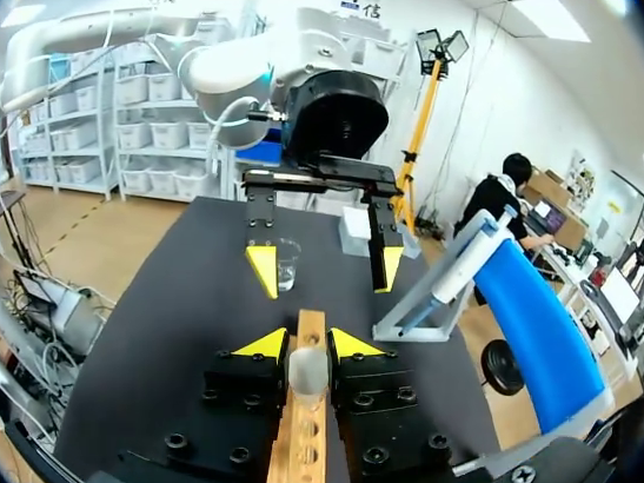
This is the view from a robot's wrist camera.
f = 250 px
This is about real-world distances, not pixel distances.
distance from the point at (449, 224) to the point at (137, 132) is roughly 3.18 m
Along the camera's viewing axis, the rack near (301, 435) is 0.19 m out.
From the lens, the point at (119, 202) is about 1.83 m away.
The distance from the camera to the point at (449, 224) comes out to 2.49 m.
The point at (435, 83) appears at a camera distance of 1.36 m.
